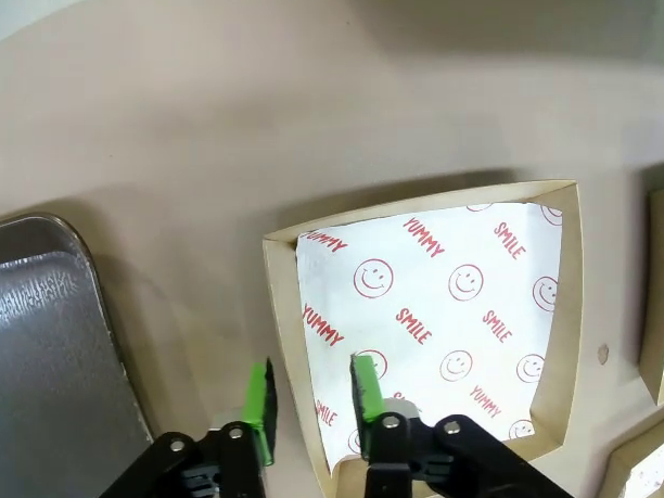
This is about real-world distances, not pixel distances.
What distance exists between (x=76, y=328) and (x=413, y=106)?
195 millimetres

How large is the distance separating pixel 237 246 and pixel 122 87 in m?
0.094

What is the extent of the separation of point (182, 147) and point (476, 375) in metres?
0.186

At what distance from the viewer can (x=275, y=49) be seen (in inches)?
6.22

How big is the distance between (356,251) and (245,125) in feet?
0.242

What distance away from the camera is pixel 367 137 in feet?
0.553

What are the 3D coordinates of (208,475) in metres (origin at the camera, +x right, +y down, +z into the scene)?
(-0.032, 0.060, 0.089)

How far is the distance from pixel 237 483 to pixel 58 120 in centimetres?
17.7

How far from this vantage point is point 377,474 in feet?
0.256

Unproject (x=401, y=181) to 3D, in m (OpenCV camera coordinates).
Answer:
(0.032, -0.030, 0.173)

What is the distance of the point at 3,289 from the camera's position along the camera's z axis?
0.158 meters

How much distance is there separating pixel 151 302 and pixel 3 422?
15.2 centimetres

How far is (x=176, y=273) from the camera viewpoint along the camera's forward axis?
0.171 meters

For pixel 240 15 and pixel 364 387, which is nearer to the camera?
pixel 364 387

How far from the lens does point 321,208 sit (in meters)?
0.172

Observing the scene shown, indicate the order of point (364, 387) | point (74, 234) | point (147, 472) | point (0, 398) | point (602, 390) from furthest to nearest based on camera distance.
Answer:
point (602, 390) → point (0, 398) → point (74, 234) → point (364, 387) → point (147, 472)

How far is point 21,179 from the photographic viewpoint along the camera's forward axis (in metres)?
0.153

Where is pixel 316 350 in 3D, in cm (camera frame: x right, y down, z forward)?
(-0.7, 4.8, 18.2)

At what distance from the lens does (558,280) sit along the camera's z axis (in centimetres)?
17.5

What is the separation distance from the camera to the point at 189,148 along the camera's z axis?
162 mm

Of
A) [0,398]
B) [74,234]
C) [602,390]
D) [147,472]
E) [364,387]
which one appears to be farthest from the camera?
[602,390]

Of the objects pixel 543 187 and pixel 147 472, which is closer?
pixel 147 472

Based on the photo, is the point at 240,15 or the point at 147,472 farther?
the point at 240,15
